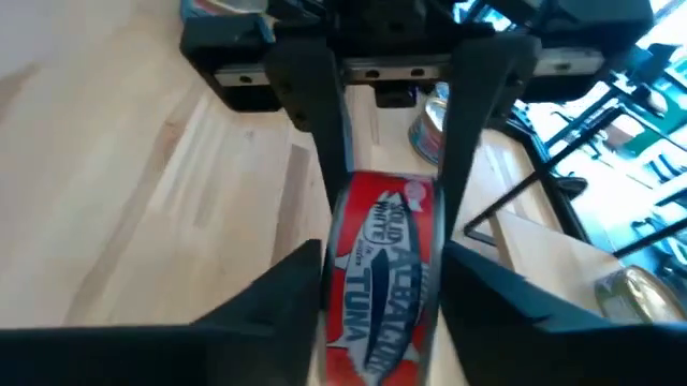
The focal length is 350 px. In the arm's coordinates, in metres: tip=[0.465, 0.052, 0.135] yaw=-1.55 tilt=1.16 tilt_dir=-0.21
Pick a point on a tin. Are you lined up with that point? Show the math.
Tin: pixel (384, 246)
Where the gripper would land if lowered vertically: (384, 253)
Error right in the picture: about -0.009 m
Error up in the picture: about -0.010 m, after correcting for the viewing angle (in raw pixels, the point is above the landing spot)
Picture right, in the arm's axes = (cos(yaw), sin(yaw)) = (cos(-1.55), sin(-1.55)) = (0.021, -1.000)
Picture up, in the arm's axes = (-sin(yaw), cos(yaw)) = (1.000, 0.021)
Move = error right * picture right + error up * picture up = -0.009 * (0.021, -1.000) + (-0.010) * (1.000, 0.021) = (-0.010, 0.009) m
New position = tip + move = (0.465, 0.052) + (-0.010, 0.009) = (0.455, 0.061) m
Distance to move = sqrt((-0.010)^2 + 0.009^2) = 0.013 m
Lined up (within 0.02 m)? 0.013 < 0.02, so yes
